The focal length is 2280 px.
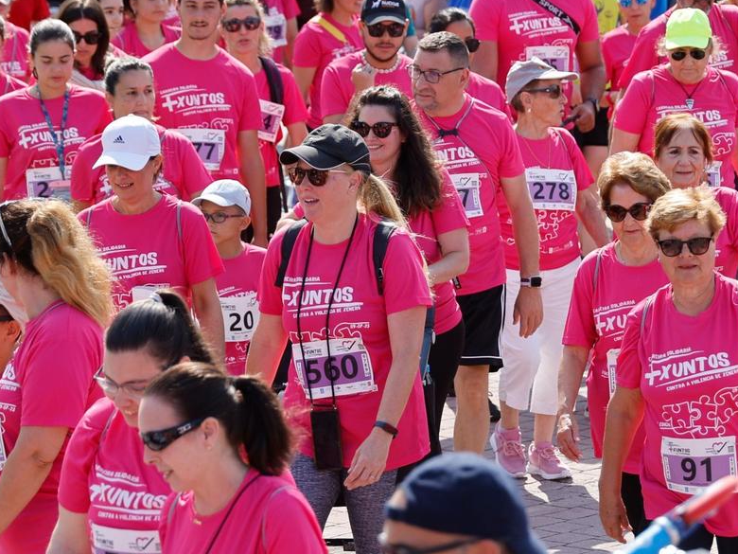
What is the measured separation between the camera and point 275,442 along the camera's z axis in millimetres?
5170

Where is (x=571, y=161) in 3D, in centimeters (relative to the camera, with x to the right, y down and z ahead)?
(91, -52, 1018)

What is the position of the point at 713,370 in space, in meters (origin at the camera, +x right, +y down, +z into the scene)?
(1.05, 0.29, 6.90)

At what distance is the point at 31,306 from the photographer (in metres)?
6.49

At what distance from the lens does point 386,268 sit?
7306 mm

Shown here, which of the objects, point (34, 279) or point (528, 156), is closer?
point (34, 279)

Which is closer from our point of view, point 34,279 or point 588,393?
point 34,279

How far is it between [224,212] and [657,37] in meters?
3.44

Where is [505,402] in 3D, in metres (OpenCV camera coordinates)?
(0.64, 0.59, 10.66)

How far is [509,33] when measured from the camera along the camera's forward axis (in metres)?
11.9

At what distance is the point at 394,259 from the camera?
7308 millimetres

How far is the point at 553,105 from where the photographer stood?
1007 cm

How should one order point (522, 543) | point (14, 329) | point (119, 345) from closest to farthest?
point (522, 543), point (119, 345), point (14, 329)

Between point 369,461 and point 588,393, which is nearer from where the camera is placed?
point 369,461

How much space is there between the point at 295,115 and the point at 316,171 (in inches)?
148

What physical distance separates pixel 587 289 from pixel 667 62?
3.22 m

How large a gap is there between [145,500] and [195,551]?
592 mm

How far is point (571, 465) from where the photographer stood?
10.6 metres

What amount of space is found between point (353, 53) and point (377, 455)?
13.6 feet

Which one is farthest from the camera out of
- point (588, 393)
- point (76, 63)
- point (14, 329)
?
point (76, 63)

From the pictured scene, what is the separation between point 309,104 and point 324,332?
5033 millimetres

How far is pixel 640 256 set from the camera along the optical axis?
801 cm

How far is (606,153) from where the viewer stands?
12.7m
